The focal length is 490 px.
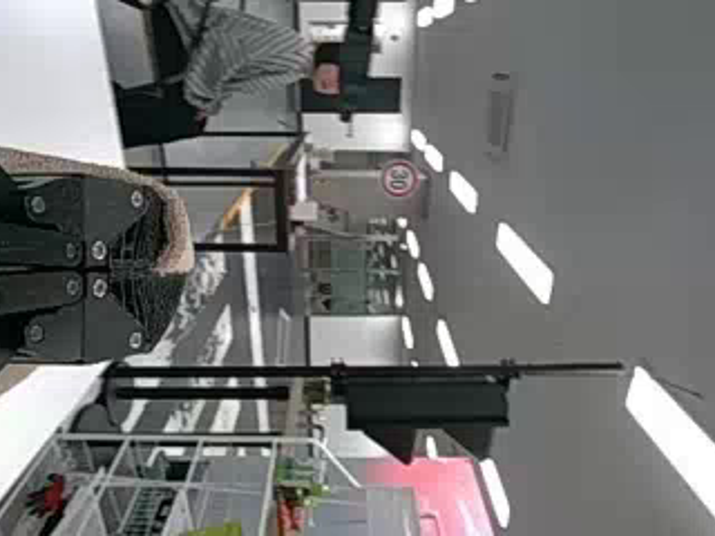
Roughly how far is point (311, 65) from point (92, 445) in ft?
6.20

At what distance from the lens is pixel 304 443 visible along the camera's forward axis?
179.3 centimetres

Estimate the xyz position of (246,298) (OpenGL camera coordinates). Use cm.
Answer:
(-128.9, -35.1, -561.7)

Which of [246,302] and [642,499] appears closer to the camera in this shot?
[642,499]

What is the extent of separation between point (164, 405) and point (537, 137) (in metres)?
3.58

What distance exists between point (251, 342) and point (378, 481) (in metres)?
3.50

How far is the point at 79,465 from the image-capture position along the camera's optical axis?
1.88 metres

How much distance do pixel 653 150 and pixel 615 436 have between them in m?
1.68

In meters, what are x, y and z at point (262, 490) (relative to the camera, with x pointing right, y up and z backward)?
(-0.413, -0.966, -2.093)

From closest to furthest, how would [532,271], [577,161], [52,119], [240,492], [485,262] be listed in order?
[52,119] < [240,492] < [577,161] < [532,271] < [485,262]

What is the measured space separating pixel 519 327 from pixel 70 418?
11.828ft

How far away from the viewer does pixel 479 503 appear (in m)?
2.54

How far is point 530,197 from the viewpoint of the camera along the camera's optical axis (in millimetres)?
4275

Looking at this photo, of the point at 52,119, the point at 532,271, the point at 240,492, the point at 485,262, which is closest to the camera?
the point at 52,119

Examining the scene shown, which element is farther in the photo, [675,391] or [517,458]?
[517,458]

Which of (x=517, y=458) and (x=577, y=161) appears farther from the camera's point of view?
(x=517, y=458)

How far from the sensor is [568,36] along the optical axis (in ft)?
11.96

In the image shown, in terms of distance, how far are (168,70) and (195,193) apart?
6.194 ft

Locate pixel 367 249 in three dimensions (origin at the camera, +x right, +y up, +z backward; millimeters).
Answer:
(221, 434, -11158)

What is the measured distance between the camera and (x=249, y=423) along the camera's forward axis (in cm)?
588.3

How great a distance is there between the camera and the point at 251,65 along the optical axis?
1952 millimetres

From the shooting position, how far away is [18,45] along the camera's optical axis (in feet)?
1.80

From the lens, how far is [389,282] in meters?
11.22
